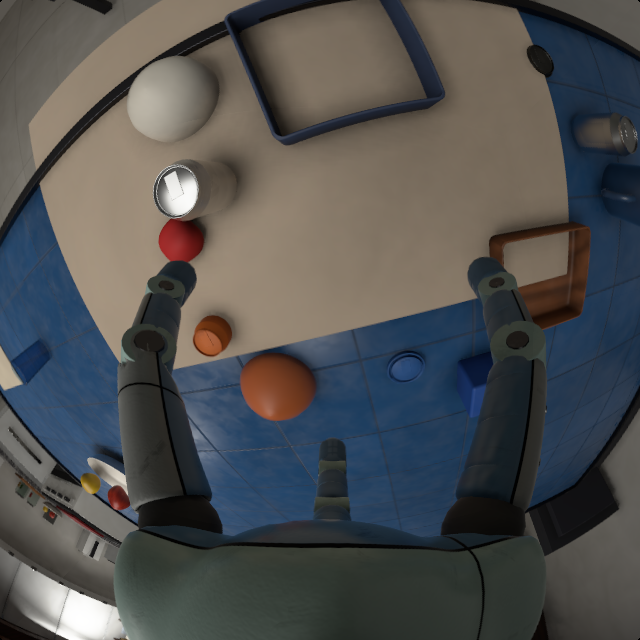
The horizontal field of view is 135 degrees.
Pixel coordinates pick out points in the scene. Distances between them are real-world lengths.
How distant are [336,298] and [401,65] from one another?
0.30m

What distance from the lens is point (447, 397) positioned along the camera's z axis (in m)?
0.43

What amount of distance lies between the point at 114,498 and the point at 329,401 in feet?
2.71

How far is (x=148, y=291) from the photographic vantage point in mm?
88

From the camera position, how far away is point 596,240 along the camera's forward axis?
27.3 centimetres

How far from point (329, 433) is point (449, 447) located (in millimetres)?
277

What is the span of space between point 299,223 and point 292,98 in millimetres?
149

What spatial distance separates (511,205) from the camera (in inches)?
10.48

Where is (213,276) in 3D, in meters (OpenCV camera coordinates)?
(-0.138, -0.057, 0.332)

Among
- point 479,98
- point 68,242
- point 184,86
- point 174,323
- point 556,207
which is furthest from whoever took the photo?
point 68,242

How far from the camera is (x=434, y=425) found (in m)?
0.47

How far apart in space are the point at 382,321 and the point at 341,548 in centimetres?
34.4

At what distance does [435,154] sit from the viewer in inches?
9.81

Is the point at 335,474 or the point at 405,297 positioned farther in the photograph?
the point at 405,297

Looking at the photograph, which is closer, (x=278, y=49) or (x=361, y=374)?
(x=278, y=49)

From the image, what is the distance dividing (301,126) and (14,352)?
103.6 cm

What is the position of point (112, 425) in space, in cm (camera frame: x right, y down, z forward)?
(-56.1, 28.5, 54.7)

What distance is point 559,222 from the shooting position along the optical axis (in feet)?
0.87

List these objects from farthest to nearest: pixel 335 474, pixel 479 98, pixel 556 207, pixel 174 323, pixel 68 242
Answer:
pixel 68 242
pixel 556 207
pixel 479 98
pixel 335 474
pixel 174 323

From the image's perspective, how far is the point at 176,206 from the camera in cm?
20.6

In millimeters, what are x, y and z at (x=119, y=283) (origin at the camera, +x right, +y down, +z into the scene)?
(-311, -57, 340)

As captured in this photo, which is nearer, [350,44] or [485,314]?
[485,314]

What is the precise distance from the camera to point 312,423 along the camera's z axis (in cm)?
46.9
